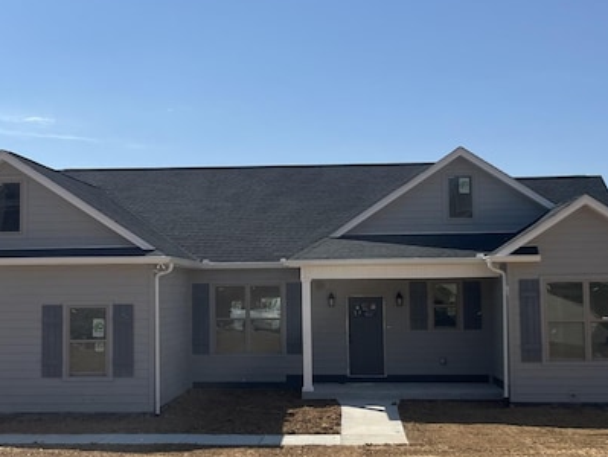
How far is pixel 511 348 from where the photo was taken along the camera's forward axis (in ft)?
55.5

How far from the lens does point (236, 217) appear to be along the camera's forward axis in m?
21.9

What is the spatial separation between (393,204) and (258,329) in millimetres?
4282

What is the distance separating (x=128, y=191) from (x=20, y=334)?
7770 mm

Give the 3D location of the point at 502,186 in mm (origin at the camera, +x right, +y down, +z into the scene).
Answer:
(4476, -951, 19398)

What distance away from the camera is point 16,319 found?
16.1 metres

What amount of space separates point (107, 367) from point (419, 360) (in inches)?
303

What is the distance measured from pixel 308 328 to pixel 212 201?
245 inches

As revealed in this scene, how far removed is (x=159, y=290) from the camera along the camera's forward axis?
16.4 m

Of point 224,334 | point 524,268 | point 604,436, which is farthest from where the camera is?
point 224,334

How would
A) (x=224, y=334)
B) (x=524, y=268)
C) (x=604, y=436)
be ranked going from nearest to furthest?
(x=604, y=436) → (x=524, y=268) → (x=224, y=334)

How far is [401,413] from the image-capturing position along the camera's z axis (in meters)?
16.3

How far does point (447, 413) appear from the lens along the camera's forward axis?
16.4 meters

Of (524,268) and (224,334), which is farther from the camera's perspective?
(224,334)

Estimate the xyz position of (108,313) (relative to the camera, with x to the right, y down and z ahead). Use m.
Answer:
(-3.73, 1.62, 16.09)

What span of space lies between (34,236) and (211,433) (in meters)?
5.47

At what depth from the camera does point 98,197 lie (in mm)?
19091

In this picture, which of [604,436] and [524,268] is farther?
[524,268]

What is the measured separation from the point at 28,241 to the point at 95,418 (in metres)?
3.73

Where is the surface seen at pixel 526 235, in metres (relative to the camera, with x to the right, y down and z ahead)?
(4.31, 0.13, 16.69)

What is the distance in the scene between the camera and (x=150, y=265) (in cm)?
1600

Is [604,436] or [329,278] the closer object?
[604,436]

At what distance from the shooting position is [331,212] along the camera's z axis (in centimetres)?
2196
